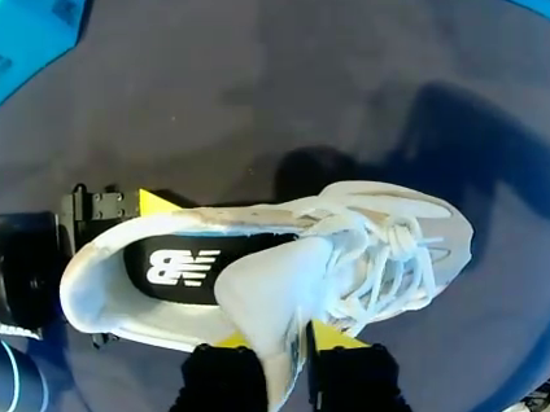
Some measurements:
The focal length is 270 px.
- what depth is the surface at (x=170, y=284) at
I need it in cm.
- 19.1 cm.
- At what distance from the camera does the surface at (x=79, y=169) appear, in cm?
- 22.9 cm.
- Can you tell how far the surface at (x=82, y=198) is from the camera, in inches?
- 6.8 in.
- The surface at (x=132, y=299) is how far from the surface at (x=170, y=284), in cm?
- 3.3 cm.
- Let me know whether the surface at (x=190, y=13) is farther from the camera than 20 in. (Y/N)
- N.
